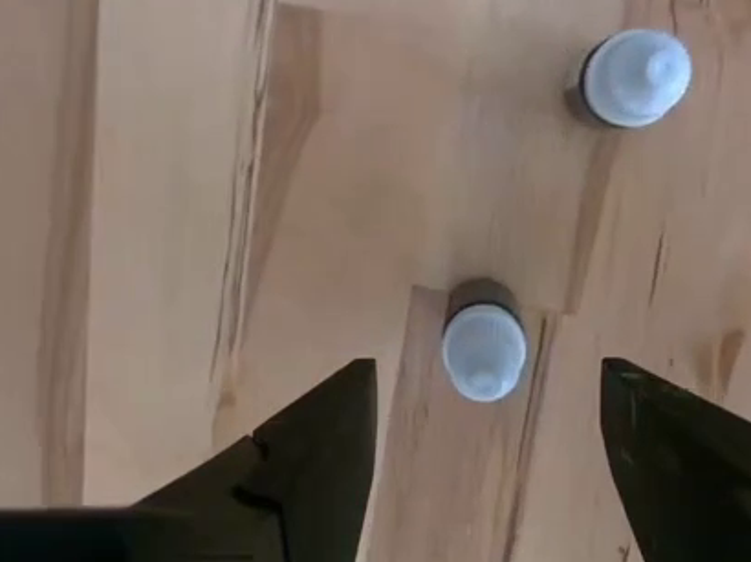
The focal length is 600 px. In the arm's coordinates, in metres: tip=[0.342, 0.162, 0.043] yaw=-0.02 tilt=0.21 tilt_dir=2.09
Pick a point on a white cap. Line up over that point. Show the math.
White cap: at (484, 343)
Where the gripper would land: (497, 354)
Error right in the picture ≈ -0.002 m
Error up in the picture ≈ 0.003 m
Picture right, in the arm's axes = (cos(yaw), sin(yaw)) = (cos(-0.02), sin(-0.02)) = (1.000, -0.020)
Picture up, in the arm's axes = (-sin(yaw), cos(yaw)) = (0.020, 1.000)
Move = error right * picture right + error up * picture up = -0.002 * (1.000, -0.020) + 0.003 * (0.020, 1.000) = (-0.002, 0.003) m
Goal = tip + move = (0.342, 0.162) + (-0.002, 0.003) = (0.340, 0.165) m
Length of the move = sqrt((-0.002)^2 + 0.003^2) = 0.004 m
Lined up to begin with (within 0.02 m)? 0.004 < 0.02, so yes
